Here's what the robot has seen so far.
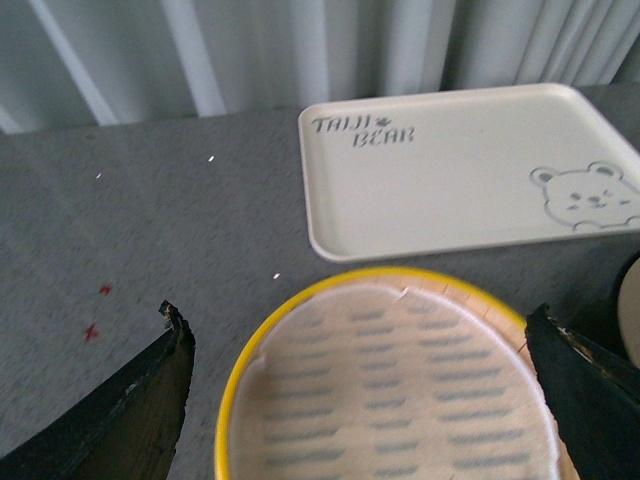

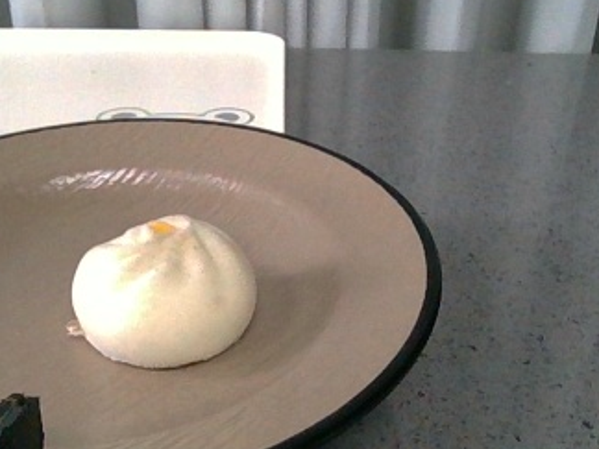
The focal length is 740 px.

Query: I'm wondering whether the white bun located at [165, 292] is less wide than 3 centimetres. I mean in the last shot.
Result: no
